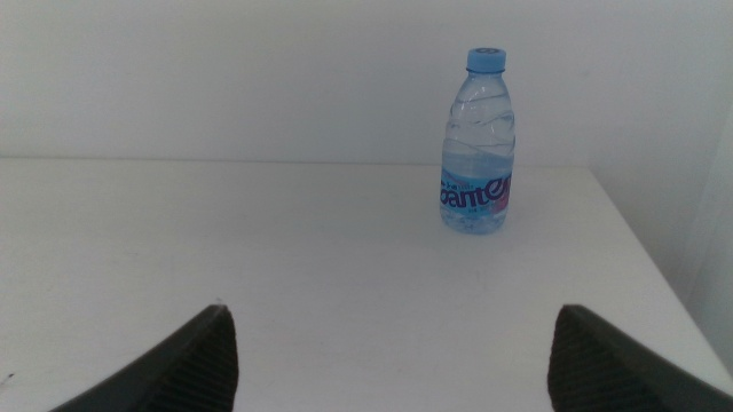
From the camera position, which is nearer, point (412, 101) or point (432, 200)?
point (432, 200)

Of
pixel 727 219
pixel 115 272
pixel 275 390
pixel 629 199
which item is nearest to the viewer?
pixel 275 390

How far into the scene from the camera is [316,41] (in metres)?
0.580

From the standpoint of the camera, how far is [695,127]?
589mm

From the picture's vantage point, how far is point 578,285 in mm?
419

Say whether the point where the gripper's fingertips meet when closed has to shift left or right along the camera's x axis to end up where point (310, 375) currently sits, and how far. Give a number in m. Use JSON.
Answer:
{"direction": "left", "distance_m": 0.043}

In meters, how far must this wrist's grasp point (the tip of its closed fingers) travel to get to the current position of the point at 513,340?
0.271

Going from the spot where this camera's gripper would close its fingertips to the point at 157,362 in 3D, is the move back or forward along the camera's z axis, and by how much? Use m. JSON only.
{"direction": "back", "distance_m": 0.030}

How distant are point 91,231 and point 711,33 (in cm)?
65.9

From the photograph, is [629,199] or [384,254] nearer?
[384,254]

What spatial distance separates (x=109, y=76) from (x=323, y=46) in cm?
26.3

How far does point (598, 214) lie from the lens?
0.530 meters

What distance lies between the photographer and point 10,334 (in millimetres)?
374

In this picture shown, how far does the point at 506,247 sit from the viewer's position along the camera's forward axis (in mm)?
473

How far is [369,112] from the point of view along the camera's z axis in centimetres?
61.6

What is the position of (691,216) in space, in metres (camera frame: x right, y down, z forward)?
(0.401, 0.014, 0.643)

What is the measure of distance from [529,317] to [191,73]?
0.463 meters

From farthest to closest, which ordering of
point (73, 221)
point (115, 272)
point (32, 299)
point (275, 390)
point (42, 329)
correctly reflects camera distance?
point (73, 221)
point (115, 272)
point (32, 299)
point (42, 329)
point (275, 390)

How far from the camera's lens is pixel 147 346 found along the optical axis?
0.364m

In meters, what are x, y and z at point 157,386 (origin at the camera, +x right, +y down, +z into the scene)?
(-0.032, 0.028, 0.081)

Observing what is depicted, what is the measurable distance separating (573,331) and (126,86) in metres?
0.640

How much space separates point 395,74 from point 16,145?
0.506 metres

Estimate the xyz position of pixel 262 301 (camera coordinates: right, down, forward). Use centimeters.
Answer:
(-8.1, 7.6, 40.8)

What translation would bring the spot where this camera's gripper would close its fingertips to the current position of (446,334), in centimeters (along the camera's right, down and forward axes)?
(5.0, 6.1, 25.2)

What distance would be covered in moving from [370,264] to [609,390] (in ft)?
1.189

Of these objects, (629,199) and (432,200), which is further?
(629,199)

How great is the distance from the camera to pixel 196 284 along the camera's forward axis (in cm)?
42.8
